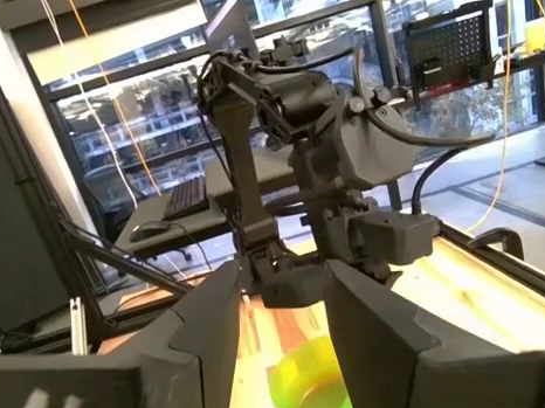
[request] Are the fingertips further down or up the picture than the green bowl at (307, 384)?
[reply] Up
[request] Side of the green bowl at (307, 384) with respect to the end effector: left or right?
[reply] Right
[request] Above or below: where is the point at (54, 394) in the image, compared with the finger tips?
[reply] Below
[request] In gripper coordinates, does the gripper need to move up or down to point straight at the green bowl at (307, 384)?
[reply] Down
